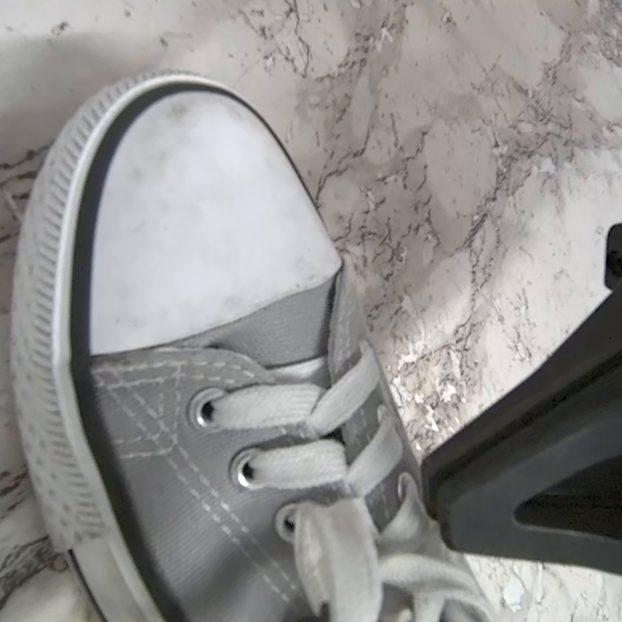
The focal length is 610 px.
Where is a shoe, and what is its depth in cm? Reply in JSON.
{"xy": [221, 462], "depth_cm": 13.1}
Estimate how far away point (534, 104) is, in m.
0.37
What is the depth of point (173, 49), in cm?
18.6
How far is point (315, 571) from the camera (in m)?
0.09
